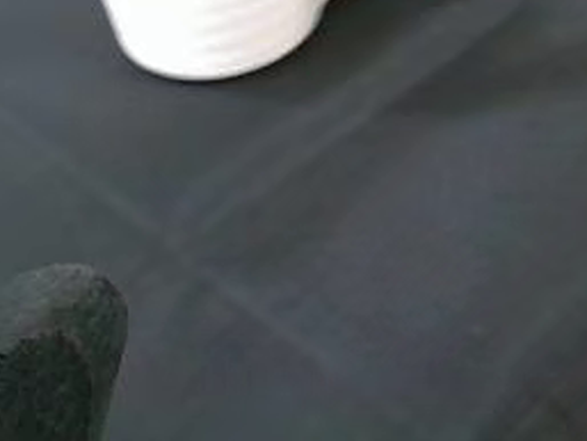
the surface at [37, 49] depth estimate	25.1 centimeters.
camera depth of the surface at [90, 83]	23.8 centimeters.
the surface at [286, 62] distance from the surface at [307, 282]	7.0 centimeters.
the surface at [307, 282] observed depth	18.9 centimeters.
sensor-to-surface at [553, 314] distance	17.8 centimeters.
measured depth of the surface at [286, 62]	23.5 centimeters.
